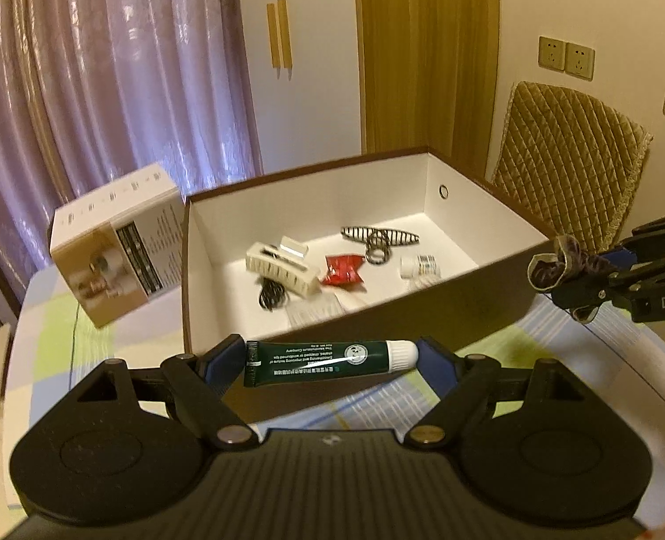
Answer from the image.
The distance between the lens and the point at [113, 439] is 0.050 m.
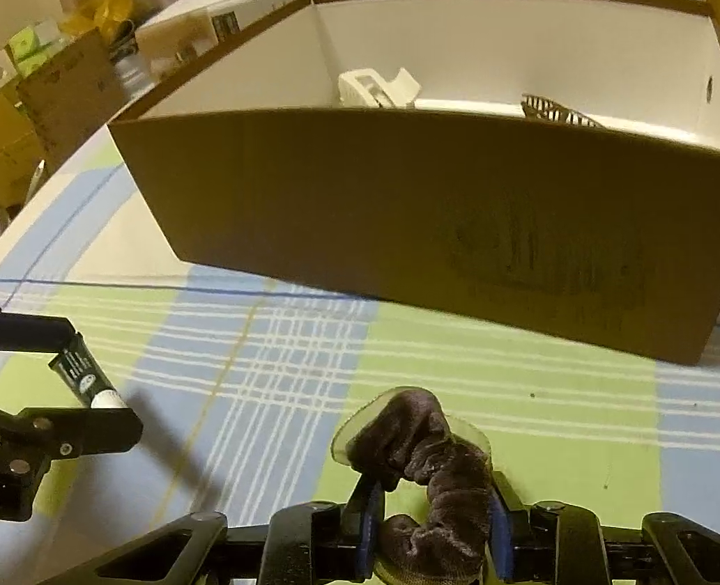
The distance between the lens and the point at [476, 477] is 0.118 m.
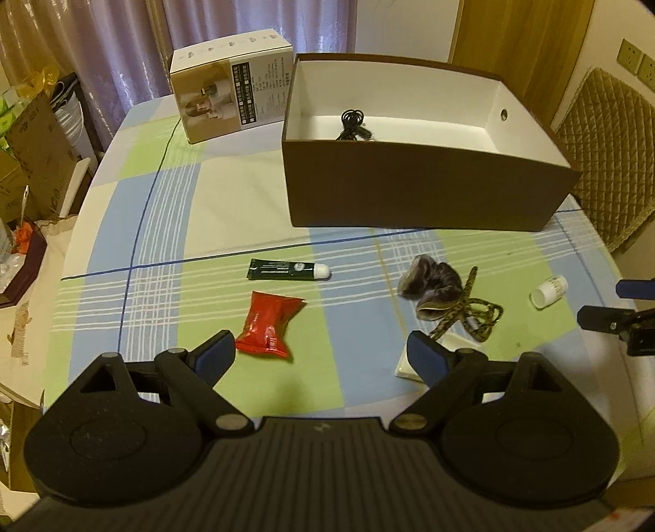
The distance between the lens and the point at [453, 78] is 0.392 m.
